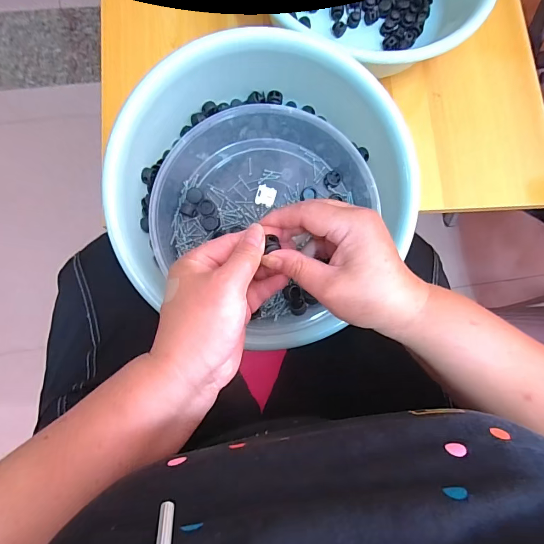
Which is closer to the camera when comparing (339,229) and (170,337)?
(170,337)

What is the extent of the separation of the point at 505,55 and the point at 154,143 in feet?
1.744

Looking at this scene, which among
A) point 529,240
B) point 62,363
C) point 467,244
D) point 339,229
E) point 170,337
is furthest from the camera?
point 467,244

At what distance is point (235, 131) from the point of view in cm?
44.3

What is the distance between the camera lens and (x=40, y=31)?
1221mm

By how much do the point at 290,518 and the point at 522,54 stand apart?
696mm

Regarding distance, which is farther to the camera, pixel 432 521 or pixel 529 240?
pixel 529 240

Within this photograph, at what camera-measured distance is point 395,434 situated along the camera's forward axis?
7.41 inches

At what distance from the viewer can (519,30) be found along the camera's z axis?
561 mm

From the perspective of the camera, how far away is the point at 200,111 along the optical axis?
424mm

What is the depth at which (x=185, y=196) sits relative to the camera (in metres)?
0.403

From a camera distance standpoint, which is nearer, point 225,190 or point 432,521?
point 432,521

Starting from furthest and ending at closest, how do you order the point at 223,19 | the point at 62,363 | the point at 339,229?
the point at 223,19 → the point at 62,363 → the point at 339,229

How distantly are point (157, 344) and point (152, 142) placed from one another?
0.788 feet

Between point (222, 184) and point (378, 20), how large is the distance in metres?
0.371

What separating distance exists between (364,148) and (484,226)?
0.945 m

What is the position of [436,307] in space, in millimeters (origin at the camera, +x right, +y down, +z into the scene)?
(117, 25, 260)

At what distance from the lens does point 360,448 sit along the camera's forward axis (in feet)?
0.585

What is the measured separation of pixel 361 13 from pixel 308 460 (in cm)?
61.2

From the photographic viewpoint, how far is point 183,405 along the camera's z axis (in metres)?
0.235

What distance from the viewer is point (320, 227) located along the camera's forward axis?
0.263 m

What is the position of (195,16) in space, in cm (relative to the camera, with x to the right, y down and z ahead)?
(-11.2, -37.2, 53.3)

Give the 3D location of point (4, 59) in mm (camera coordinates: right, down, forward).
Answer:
(-872, -694, 1195)
